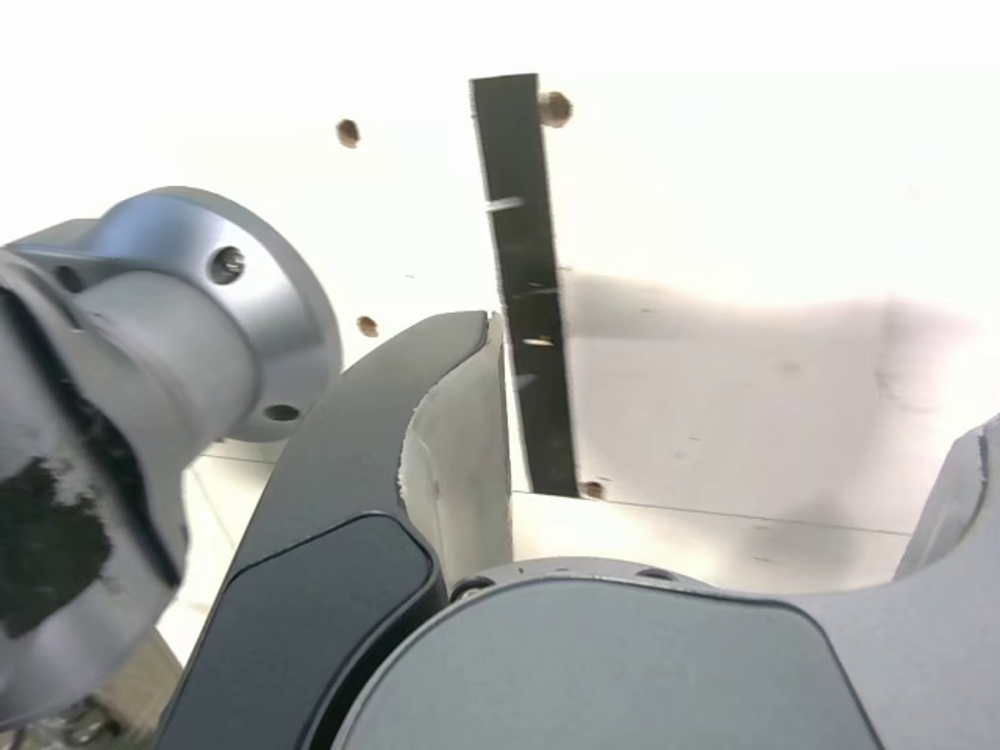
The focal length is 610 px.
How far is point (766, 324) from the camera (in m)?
0.181
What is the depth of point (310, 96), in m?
0.184
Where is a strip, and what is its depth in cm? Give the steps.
Pixel: (524, 266)
Edges: (500, 290), (559, 284)
Apparent span = √((559 - 500)² + (290 - 284)²) = 59 px
Physical span ≈ 1.9 cm
Distance from the camera = focal length × physical span / apparent span = 610 × 1.9 / 59 = 19.6 cm
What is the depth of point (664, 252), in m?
0.178
